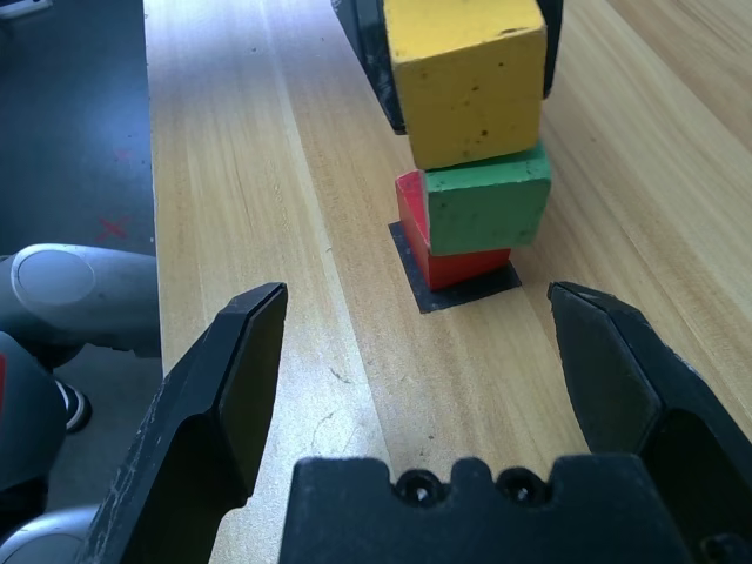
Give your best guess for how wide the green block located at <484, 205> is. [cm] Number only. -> 3.8
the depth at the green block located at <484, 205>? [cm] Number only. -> 14.6
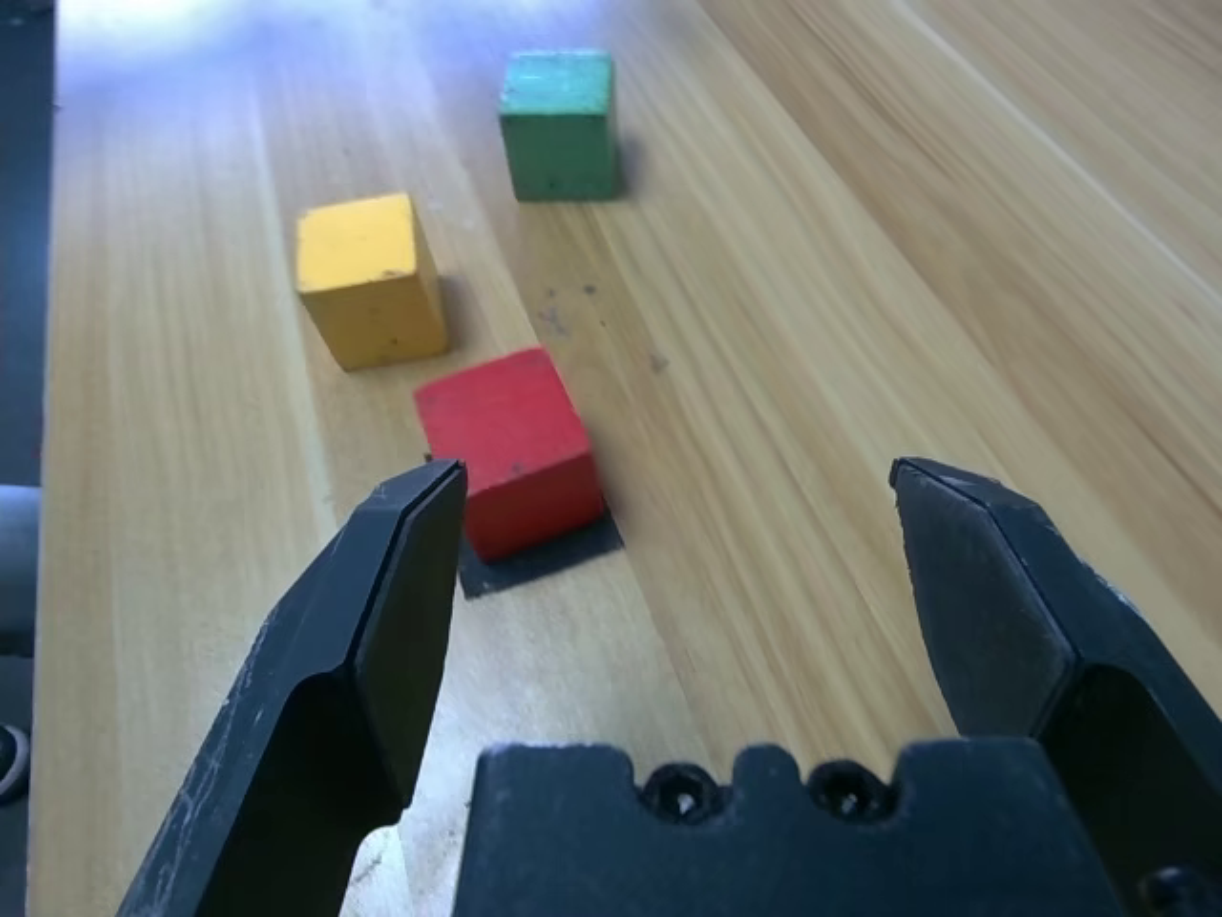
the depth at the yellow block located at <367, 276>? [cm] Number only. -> 22.3
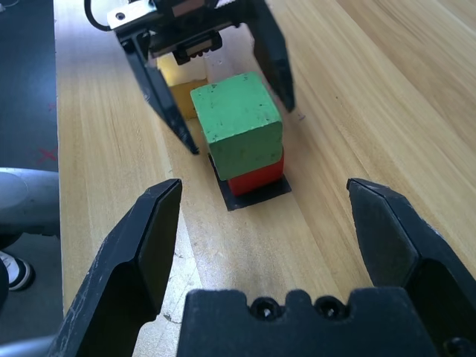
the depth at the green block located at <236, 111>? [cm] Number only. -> 14.8
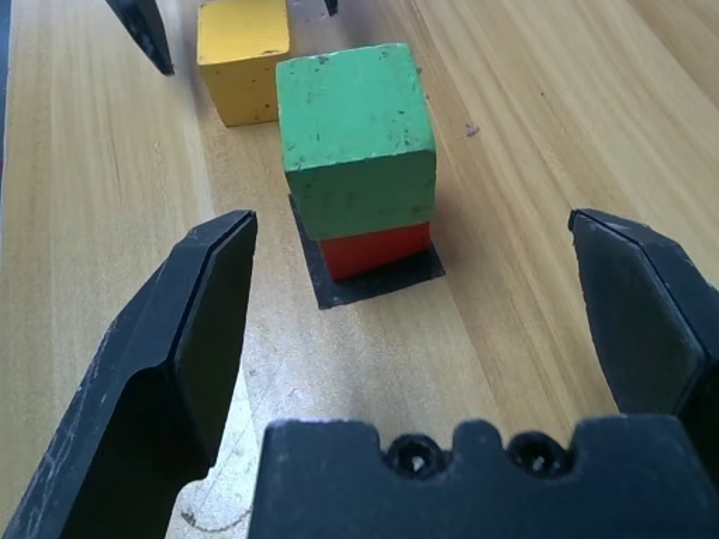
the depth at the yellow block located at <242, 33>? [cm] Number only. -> 21.9
